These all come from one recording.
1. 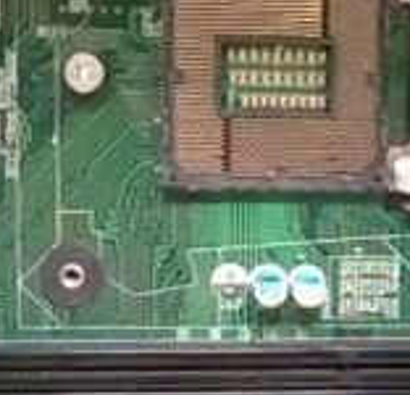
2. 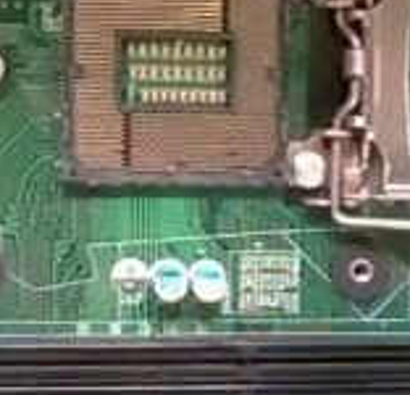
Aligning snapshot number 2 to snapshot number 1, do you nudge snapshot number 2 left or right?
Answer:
Right.
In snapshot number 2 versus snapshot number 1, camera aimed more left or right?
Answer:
Right.
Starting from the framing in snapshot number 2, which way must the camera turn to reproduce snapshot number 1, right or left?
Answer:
Left.
